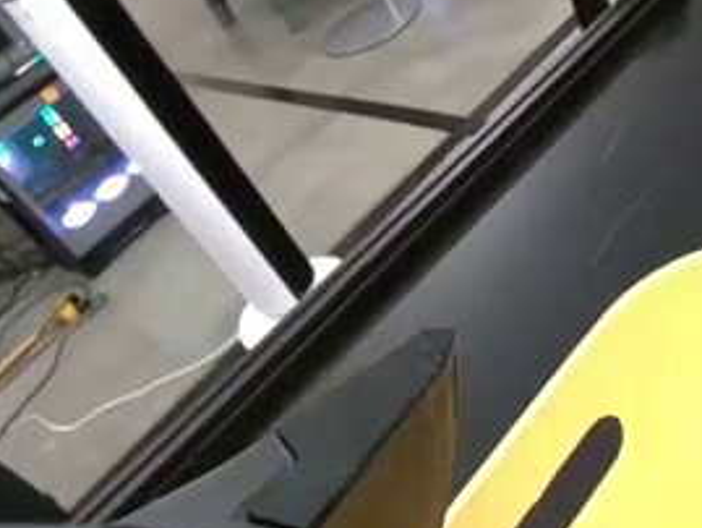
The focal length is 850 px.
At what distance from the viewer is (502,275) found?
53.8cm

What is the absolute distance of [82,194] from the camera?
3.145 metres

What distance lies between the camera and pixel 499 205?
1.975ft

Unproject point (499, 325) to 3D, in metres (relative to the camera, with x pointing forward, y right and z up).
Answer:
(0.501, 0.090, -0.037)

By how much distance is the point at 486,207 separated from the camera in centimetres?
60.5

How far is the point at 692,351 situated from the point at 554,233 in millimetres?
280

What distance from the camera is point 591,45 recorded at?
0.682 m

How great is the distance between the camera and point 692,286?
0.262 m

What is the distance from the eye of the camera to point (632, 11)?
0.707 m

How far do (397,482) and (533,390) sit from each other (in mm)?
382

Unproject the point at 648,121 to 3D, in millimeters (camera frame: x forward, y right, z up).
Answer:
(599, 221, 106)

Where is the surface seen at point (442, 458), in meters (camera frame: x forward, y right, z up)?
(0.096, 0.011, -0.022)

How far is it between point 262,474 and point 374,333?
0.481 meters

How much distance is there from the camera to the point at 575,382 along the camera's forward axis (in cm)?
25.8

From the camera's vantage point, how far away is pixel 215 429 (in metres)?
0.535

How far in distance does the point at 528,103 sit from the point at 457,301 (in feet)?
0.658

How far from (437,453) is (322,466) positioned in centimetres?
2.5
